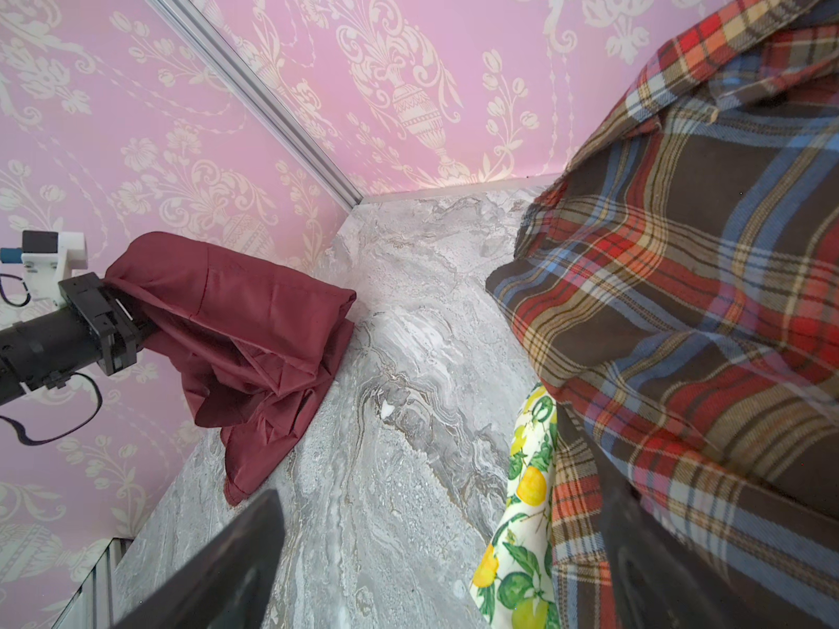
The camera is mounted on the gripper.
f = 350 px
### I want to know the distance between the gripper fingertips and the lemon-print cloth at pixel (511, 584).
The lemon-print cloth at pixel (511, 584) is 0.16 m away.

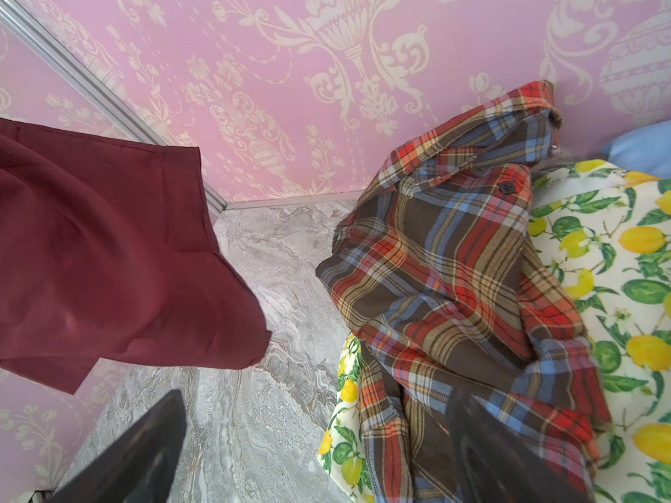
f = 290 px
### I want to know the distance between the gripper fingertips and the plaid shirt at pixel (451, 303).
The plaid shirt at pixel (451, 303) is 0.22 m away.

